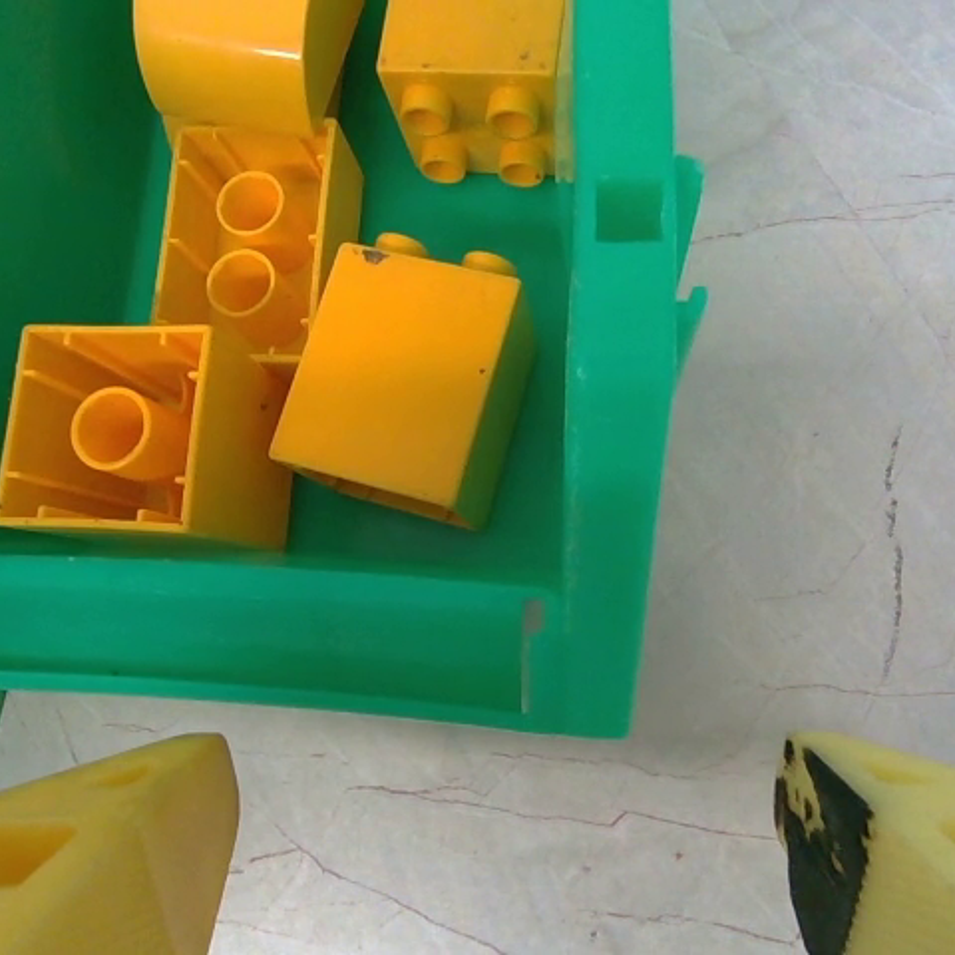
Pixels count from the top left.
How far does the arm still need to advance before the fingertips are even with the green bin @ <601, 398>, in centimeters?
Estimated 1.1 cm.
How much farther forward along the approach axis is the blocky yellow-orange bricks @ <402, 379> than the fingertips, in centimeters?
5.0 cm forward.
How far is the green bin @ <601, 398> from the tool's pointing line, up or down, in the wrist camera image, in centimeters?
Shift 4.3 cm up to line up.
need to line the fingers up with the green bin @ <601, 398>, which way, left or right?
I'm going with right.
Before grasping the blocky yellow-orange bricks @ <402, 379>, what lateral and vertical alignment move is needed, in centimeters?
About 1.6 cm left and 3.2 cm up.
